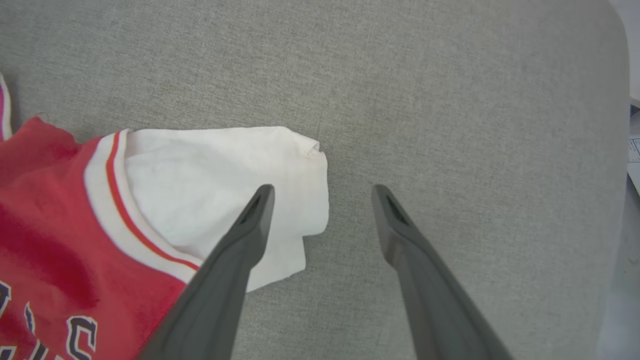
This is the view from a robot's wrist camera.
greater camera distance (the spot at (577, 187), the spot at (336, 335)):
spot at (577, 187)
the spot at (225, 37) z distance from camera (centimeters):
16.9
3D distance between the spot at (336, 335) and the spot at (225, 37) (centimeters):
22.6
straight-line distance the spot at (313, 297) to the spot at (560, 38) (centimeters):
31.8
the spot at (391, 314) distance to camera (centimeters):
17.6
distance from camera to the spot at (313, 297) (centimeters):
17.0
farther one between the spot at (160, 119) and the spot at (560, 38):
spot at (560, 38)
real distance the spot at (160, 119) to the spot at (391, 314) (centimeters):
21.1
